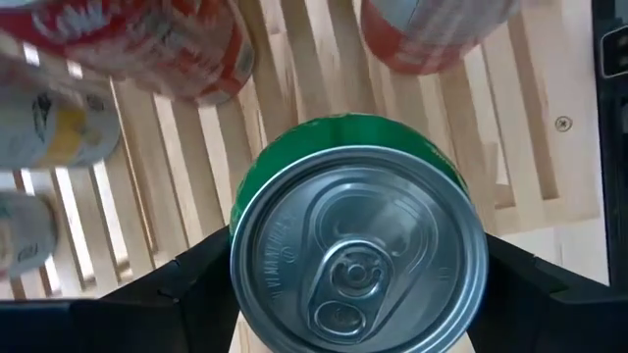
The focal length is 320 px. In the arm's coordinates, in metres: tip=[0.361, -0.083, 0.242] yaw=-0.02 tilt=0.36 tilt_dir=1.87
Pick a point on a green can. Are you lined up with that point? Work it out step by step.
Green can: pixel (358, 256)
Going straight down, the gripper lands at: (345, 234)
Offset right in the image ~ 0.004 m
Offset up in the image ~ 0.001 m
Image right, in the arm's axes = (cos(yaw), sin(yaw)) = (cos(-0.02), sin(-0.02)) = (1.000, -0.020)
Image up, in the arm's axes = (-sin(yaw), cos(yaw)) = (0.020, 1.000)
Move = offset right * image right + offset up * image up = 0.004 * (1.000, -0.020) + 0.001 * (0.020, 1.000) = (0.004, 0.001) m
New position = tip + move = (0.361, -0.083) + (0.004, 0.001) = (0.365, -0.082) m
Length of the move = sqrt(0.004**2 + 0.001**2) = 0.004 m
Lined up (within 0.02 m)? 0.004 < 0.02, so yes
